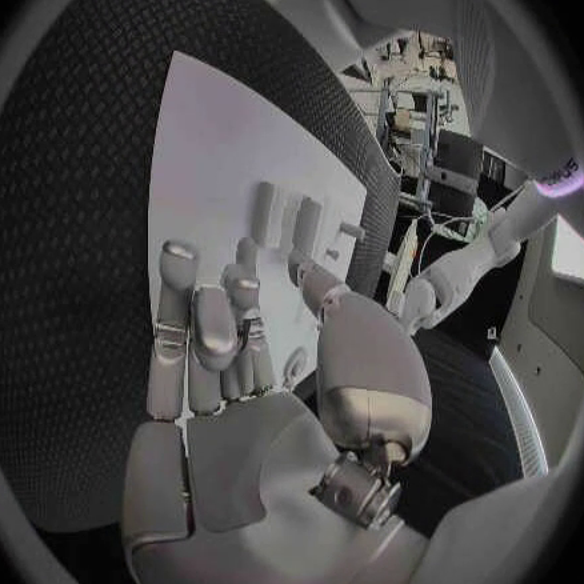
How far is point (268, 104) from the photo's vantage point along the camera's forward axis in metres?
0.140

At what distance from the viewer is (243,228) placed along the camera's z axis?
0.562ft

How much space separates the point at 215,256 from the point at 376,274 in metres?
0.656

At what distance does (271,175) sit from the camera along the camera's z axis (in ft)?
0.566

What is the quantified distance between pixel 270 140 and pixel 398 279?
1407 mm

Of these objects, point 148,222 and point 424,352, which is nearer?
point 148,222

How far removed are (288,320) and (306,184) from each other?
0.166 metres

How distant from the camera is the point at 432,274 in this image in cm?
38.4

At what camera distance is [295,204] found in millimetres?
211

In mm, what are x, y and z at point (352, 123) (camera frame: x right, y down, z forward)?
(109, -230, 250)

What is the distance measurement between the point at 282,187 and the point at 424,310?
0.387 meters

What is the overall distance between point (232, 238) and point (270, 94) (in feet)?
0.410

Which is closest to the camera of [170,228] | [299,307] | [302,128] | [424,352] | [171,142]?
[171,142]

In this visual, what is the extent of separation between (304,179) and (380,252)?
51.7cm

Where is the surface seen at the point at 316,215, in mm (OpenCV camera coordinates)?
(29, -70, 199)

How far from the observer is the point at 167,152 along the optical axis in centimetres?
9.8

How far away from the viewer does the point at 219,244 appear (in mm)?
158

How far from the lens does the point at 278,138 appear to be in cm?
16.2

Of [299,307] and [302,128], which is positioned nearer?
[302,128]

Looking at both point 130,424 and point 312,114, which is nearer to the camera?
point 130,424

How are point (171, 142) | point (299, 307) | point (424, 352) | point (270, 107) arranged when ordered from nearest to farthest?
point (171, 142), point (270, 107), point (299, 307), point (424, 352)

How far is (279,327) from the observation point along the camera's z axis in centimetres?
27.8

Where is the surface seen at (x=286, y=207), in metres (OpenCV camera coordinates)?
(-0.006, -0.079, 0.202)
